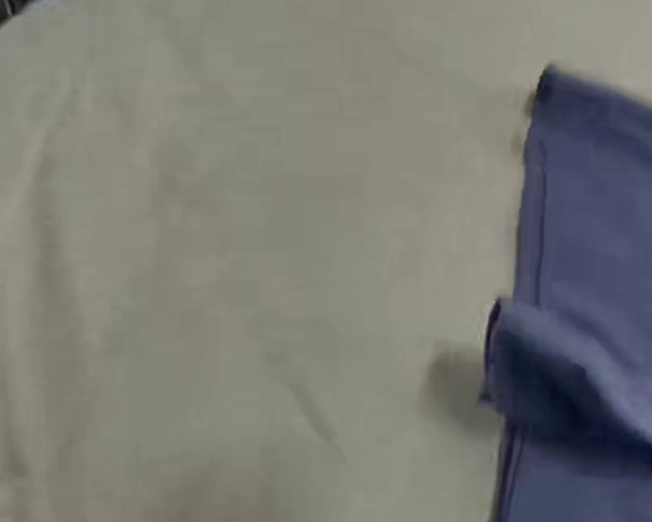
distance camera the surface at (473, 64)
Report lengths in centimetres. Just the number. 27.4
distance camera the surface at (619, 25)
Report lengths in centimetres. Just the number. 34.3
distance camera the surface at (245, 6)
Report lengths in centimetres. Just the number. 37.2
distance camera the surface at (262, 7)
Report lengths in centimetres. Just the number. 36.7
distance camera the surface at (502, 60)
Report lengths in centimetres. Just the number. 27.8
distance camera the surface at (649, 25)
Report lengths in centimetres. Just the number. 35.4
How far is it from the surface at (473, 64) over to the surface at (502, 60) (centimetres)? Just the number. 2.3
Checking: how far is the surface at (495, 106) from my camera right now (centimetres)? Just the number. 24.1
